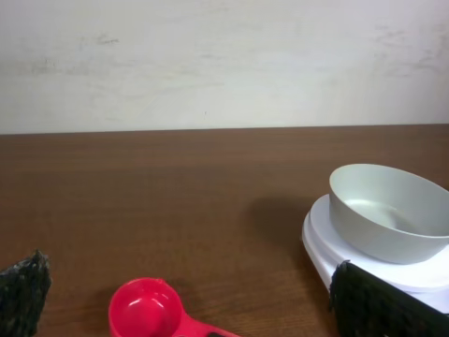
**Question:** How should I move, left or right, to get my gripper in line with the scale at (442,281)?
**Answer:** Right.

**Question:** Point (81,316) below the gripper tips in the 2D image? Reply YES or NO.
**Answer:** YES.

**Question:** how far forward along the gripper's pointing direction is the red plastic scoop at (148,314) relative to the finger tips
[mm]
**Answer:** 105 millimeters.

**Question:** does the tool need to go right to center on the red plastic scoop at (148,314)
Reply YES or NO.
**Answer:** NO.

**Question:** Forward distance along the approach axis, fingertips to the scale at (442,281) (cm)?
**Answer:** 12.9 centimeters.

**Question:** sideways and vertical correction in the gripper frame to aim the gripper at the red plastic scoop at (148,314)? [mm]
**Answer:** Left: 39 millimeters; down: 150 millimeters.

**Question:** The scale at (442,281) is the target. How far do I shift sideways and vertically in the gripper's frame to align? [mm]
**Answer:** Right: 224 millimeters; down: 138 millimeters.

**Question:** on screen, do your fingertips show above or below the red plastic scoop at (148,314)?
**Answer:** Above.

